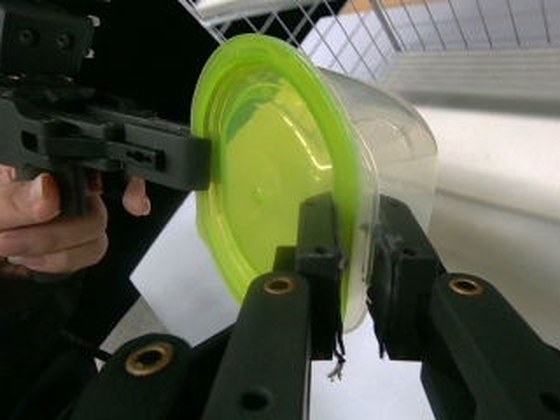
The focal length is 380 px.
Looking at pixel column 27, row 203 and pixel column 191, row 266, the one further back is pixel column 191, row 266.
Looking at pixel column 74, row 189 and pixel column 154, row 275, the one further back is pixel column 154, row 275.
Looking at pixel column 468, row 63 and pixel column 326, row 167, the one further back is pixel column 468, row 63.
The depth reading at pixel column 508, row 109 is 28.9cm.
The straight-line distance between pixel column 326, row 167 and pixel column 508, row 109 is 25.6cm.
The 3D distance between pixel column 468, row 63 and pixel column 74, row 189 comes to 33.8cm.
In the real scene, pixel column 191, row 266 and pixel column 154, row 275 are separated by 7.4cm, point to point.
